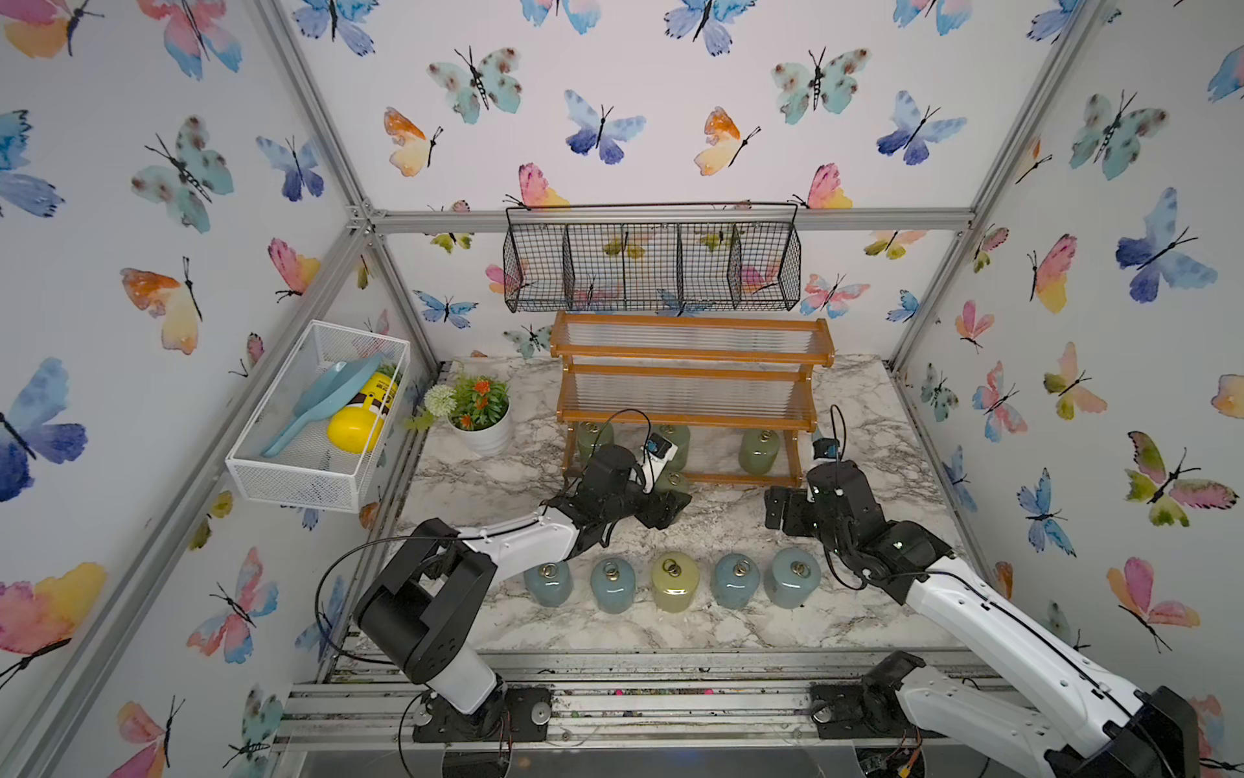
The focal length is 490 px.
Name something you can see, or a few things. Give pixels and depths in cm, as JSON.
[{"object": "yellow canister", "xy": [676, 579], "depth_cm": 80.5}, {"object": "aluminium front rail", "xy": [675, 698], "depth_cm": 77.8}, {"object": "wooden three-tier shelf", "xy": [731, 399], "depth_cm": 116.5}]
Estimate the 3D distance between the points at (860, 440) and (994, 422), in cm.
24.8
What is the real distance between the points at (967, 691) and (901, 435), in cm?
61.9
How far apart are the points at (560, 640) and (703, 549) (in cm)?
30.2
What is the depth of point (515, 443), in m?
1.08
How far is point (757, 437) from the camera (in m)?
0.97
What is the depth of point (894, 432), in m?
1.11
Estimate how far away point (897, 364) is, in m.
1.25
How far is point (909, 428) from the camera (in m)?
1.11
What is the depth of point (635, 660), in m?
0.83
